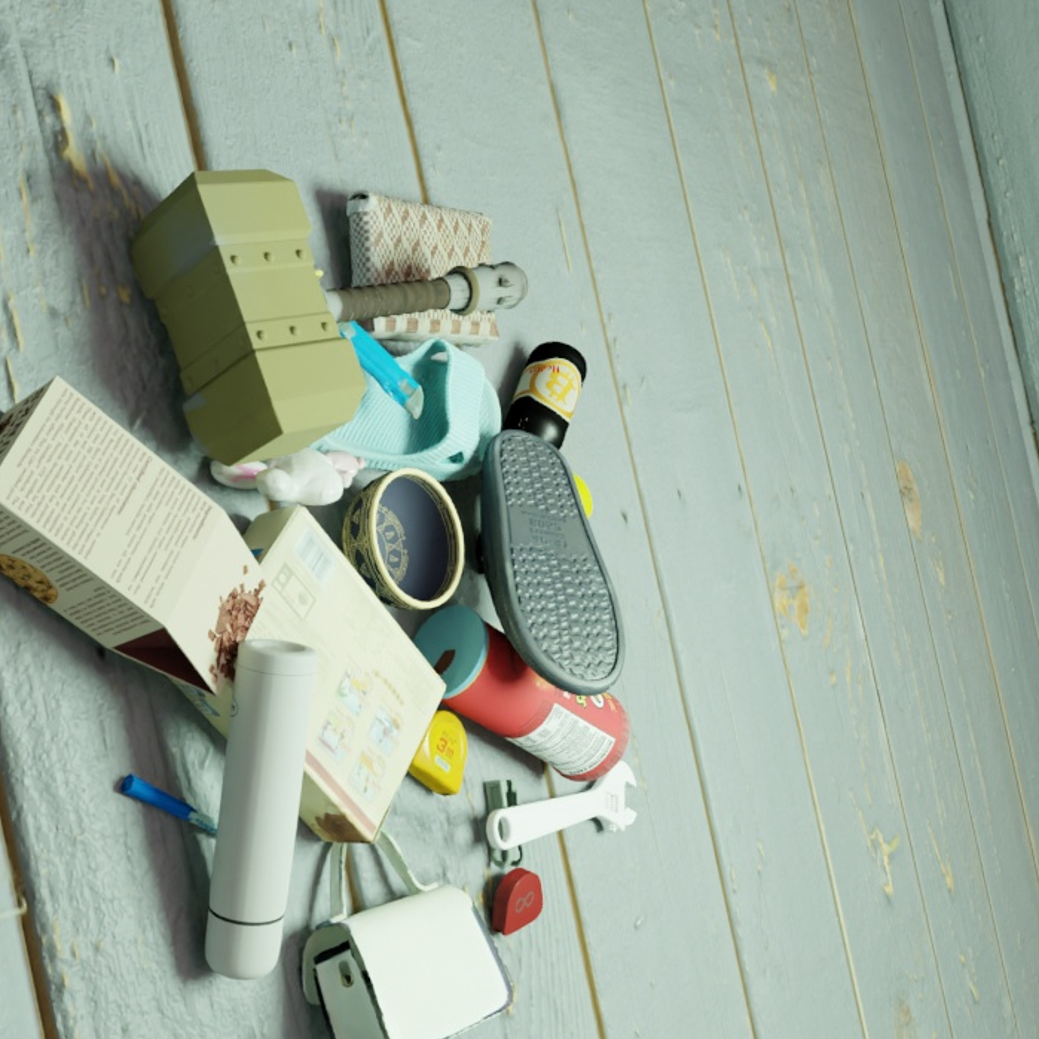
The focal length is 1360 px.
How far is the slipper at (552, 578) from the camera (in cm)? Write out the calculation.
Edges: (503, 429), (592, 695)
Real span across the view ≈ 23.9 cm
Apparent span = √((592 − 503)² + (695 − 429)²) = 280 px
Depth = focal length × real span ÷ apparent span = 1360 × 23.9 ÷ 280 = 116.1 cm
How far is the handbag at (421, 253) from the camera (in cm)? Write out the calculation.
Edges: (349, 258), (492, 258)
Real span across the view ≈ 12.7 cm
Apparent span = 492 − 349 = 143 px
Depth = focal length × real span ÷ apparent span = 1360 × 12.7 ÷ 143 = 120.8 cm
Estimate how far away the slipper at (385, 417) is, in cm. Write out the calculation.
Edges: (312, 445), (487, 445)
Real span across the view ≈ 14.8 cm
Apparent span = 487 − 312 = 175 px
Depth = focal length × real span ÷ apparent span = 1360 × 14.8 ÷ 175 = 115.0 cm
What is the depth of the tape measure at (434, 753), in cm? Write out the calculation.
Edges: (459, 718), (425, 788)
Real span across the view ≈ 6.4 cm
Apparent span = √((459 − 425)² + (788 − 718)²) = 78 px
Depth = focal length × real span ÷ apparent span = 1360 × 6.4 ÷ 78 = 111.6 cm
